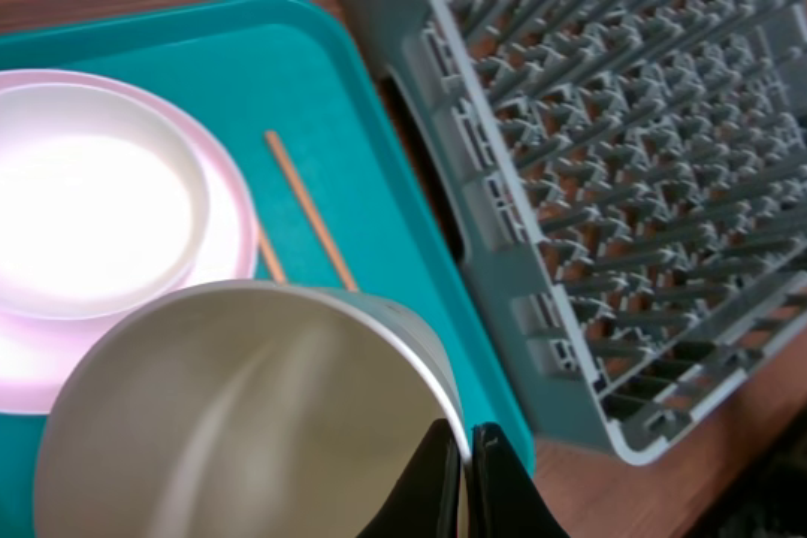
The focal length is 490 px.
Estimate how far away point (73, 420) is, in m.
0.097
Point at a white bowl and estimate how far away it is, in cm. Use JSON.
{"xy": [97, 195], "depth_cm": 28.1}
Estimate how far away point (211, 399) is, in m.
0.126
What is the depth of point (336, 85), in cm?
35.3
